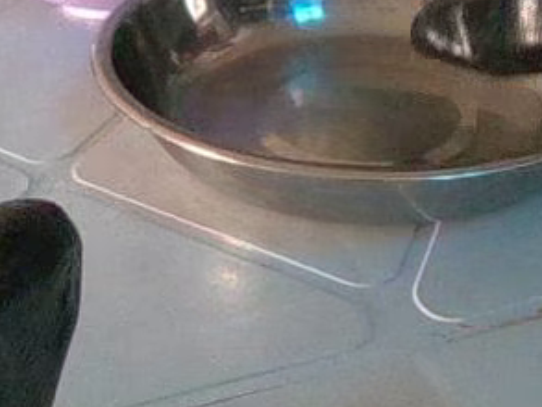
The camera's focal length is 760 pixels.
How far would I have to move to get from the steel plate at pixel x=376, y=78 to the spot at pixel x=380, y=111 in a straight line? A rough figure will do.
2 centimeters
How far would I have to move to get from the spot at pixel x=28, y=43 to the spot at pixel x=328, y=234 in a straight line?
a) 47 centimeters
b) 18 centimeters
c) 29 centimeters
d) 75 centimeters
b
How far would I have to move to get from the spot at pixel x=78, y=167 to the spot at pixel x=304, y=67 in a straight line?
a) 9 centimeters
b) 13 centimeters
a
How far would I have to move to get from the spot at pixel x=0, y=89 to the spot at pixel x=431, y=119 in a straight line?
a) 27 centimeters
b) 46 centimeters
c) 15 centimeters
d) 80 centimeters
c
